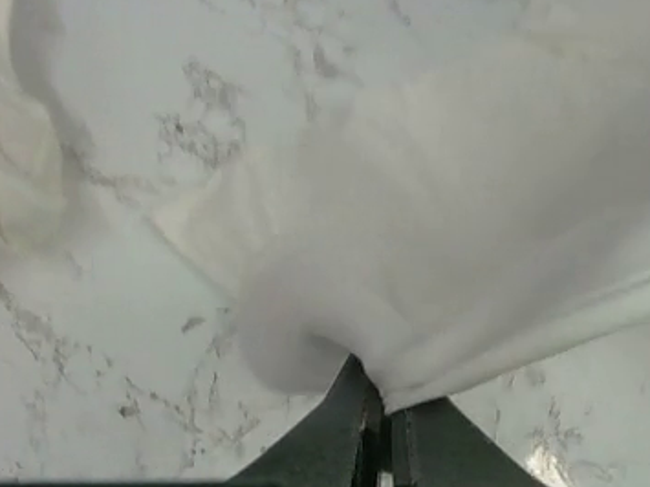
What is the true 3D distance from the surface at (392, 83) to the surface at (167, 189)? Say it as you would aloud. one hundred seventy-three millimetres
Depth reading at the surface at (378, 156)? Say it as you would aloud. four hundred eighty-eight millimetres
Looking at this photo, is the surface at (167, 189) or the surface at (597, 473) farther from where the picture was taken? the surface at (167, 189)
What's the depth of the surface at (259, 383) in this frame? Say it as you would aloud. four hundred thirty-five millimetres
the depth at the surface at (290, 323)? Say it as you would aloud. four hundred fifty-three millimetres
How far apart, point to point, are the surface at (259, 383) and the surface at (306, 174)? Say it as you would aloud. one hundred forty-three millimetres
